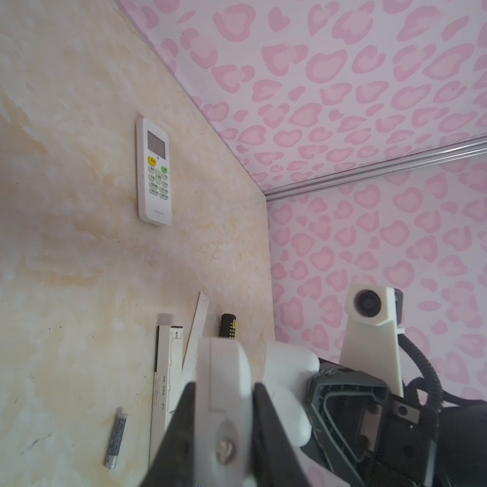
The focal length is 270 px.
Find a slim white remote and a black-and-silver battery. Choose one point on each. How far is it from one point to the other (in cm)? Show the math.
Slim white remote: pixel (154, 188), depth ≈ 35.6 cm
Black-and-silver battery: pixel (110, 462), depth ≈ 26.0 cm
Difference in the image plane ≈ 26.3 cm
Depth difference = 35.6 − 26.0 = 9.6 cm
Total distance = √(difference in the image plane² + depth difference²) = √(26.3² + 9.6²) = 28.0 cm
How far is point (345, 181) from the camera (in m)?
0.85
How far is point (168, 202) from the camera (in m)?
0.38
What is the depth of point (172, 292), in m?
0.39
